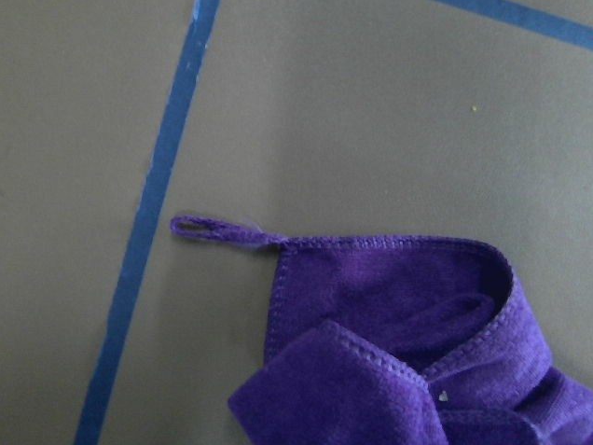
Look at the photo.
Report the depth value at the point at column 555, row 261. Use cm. 20.0 centimetres
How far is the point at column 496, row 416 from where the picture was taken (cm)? 17.6 centimetres
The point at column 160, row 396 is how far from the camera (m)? 0.190 metres
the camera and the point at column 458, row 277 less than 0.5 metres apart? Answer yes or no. yes
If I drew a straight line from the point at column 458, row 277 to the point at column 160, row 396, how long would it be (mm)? 141 millimetres
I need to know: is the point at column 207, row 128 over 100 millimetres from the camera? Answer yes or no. yes
